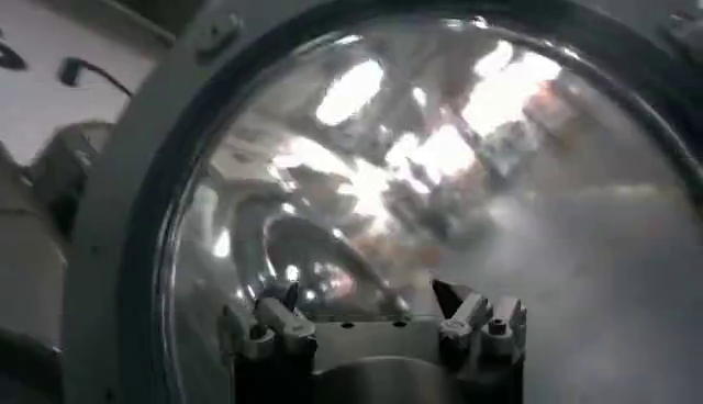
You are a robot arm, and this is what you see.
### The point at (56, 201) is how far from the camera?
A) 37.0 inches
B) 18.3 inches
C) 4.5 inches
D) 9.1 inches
B

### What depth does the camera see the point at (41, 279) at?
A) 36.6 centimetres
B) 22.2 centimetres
A

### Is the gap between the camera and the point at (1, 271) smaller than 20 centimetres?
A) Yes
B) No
B

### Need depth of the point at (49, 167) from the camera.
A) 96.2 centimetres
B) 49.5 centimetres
B

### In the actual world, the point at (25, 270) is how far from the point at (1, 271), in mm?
19 millimetres

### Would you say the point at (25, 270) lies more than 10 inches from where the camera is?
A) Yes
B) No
A

